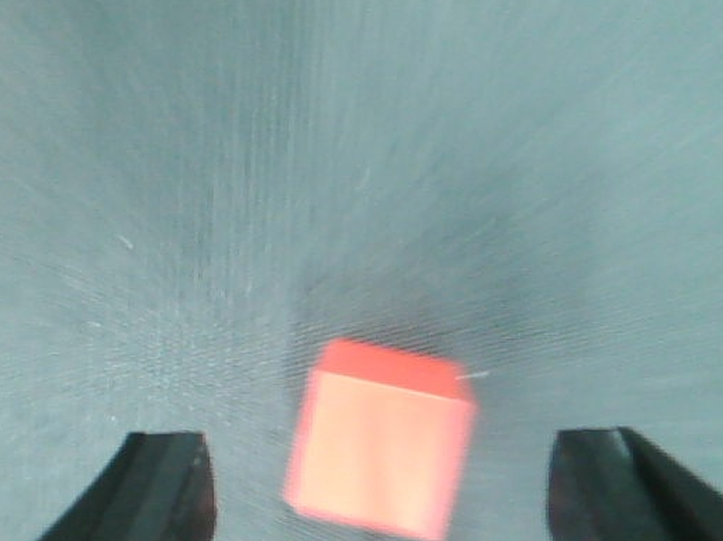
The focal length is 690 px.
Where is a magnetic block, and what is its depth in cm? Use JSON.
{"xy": [379, 457], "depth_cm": 15.9}
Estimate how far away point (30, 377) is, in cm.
19.7
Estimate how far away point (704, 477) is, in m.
0.192
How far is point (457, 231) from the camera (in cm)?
18.6
